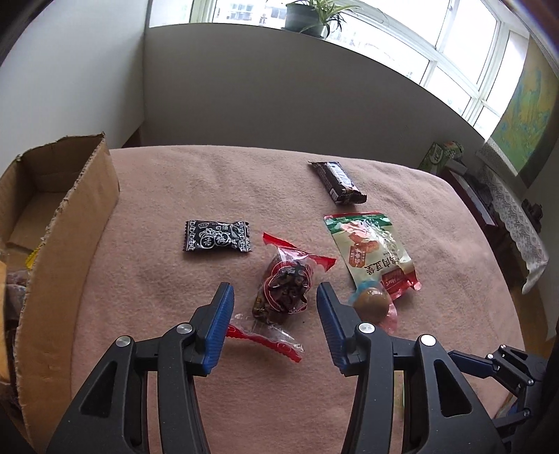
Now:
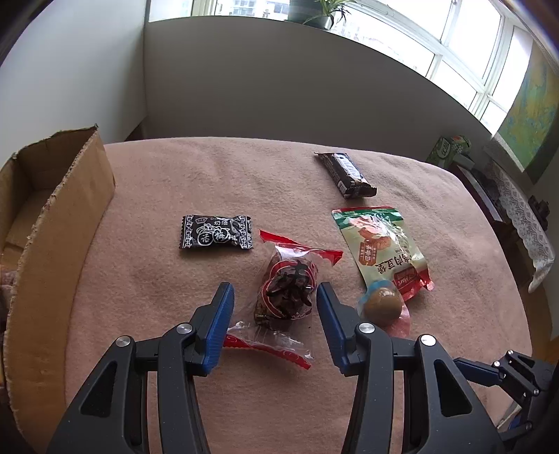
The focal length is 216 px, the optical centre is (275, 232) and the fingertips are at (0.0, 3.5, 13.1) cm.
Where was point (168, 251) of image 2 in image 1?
[173, 253]
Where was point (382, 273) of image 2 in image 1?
[371, 274]
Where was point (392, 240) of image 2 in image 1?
[381, 243]
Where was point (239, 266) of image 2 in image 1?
[238, 267]
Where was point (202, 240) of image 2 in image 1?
[204, 243]
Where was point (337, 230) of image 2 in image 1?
[329, 234]
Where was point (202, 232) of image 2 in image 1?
[205, 236]
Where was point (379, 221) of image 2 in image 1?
[369, 227]
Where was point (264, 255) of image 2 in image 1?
[261, 257]
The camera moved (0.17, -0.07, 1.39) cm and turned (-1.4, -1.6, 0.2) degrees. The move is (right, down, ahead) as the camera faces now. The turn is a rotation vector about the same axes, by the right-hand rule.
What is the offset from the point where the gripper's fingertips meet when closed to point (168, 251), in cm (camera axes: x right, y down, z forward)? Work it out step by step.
In image 1: (173, 253)
Lens distortion: small
With the camera's turn undone = (173, 253) rotated by (1.4, 1.6, -0.2) degrees = (181, 248)
Disparity in x = 181 - 168 = 13 px
Pixels from centre = 181 - 275 = -94 px
Depth = (focal length * move right - pixels from centre * move ahead) / disparity = (216 * 0.17 - (-94) * 1.39) / 13 = (36.72 - (-130.66)) / 13 = 167.38 / 13 = 12.9 cm
Right of the camera: about -7.0 cm
Down from the camera: about 1.3 cm
From the fingertips = (right, down, depth) - fingertips = (-7.0, 1.3, 12.9) - (0.0, 3.5, 13.1) = (-7.0, -2.2, -0.2) cm
If I closed now, would that point be between the fingertips? no
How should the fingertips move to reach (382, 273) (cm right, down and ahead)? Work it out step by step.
In image 1: (371, 274)
Lens distortion: too large to triangulate
Depth: about 14.9 cm
Right of the camera: about 8.3 cm
Down from the camera: about 3.2 cm
From the fingertips = (right, down, depth) - fingertips = (8.3, 3.2, 14.9) - (0.0, 3.5, 13.1) = (8.3, -0.3, 1.8) cm
If I closed now, would that point be between the fingertips? no
